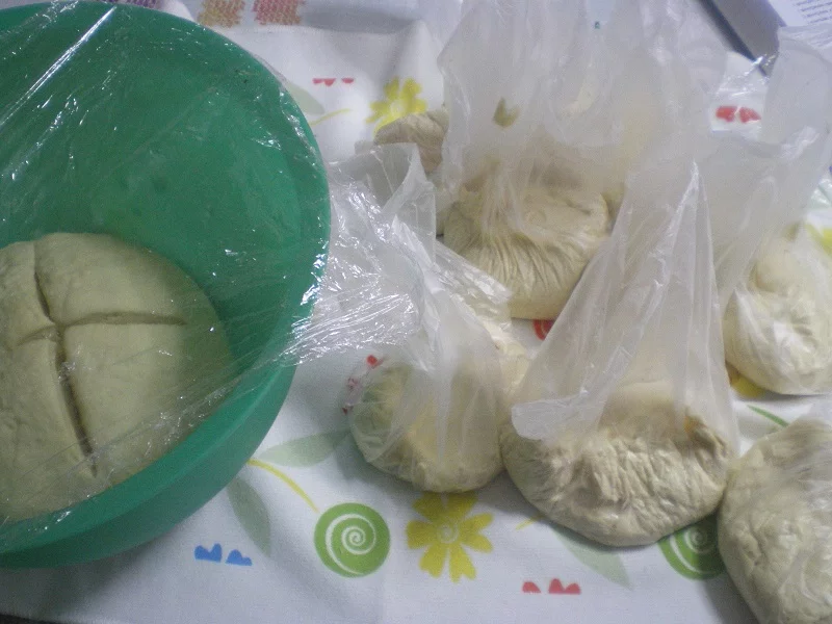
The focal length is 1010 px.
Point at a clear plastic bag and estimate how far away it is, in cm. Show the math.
Position in the image: (632, 378)
Endpoints: (598, 540), (682, 137)
Span in the image = √((682 − 598)² + (540 − 137)²) = 412 px
Physical span ≈ 21.7 cm
Depth = focal length × physical span ÷ span in the image = 1010 × 21.7 ÷ 412 = 53.2 cm
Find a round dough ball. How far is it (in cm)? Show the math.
Position in the image: (623, 470)
Endpoints: (513, 478), (729, 460)
Span in the image = √((729 − 513)² + (478 − 460)²) = 217 px
Physical span ≈ 11.6 cm
Depth = focal length × physical span ÷ span in the image = 1010 × 11.6 ÷ 217 = 54.0 cm
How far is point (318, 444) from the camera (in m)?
0.573
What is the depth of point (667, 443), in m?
0.544
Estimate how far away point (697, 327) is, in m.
0.528
